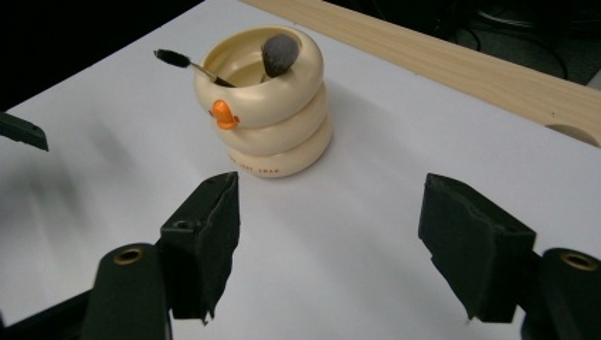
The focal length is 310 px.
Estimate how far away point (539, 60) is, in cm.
134.5
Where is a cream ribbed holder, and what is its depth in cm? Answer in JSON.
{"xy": [270, 115], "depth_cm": 21.6}
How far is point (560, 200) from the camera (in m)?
0.227
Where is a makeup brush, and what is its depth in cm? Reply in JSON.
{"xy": [281, 47], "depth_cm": 18.7}
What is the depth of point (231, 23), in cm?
47.6
